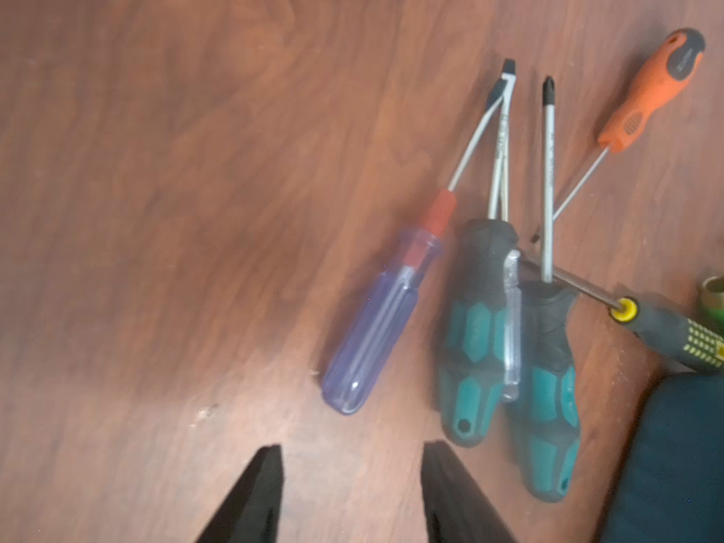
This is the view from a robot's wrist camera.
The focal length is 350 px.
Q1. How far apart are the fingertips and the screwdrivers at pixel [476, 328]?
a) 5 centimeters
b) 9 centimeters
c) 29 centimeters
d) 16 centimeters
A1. b) 9 centimeters

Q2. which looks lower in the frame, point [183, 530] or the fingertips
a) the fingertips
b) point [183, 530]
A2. b) point [183, 530]

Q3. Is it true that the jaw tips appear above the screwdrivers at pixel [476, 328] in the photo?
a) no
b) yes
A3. a) no

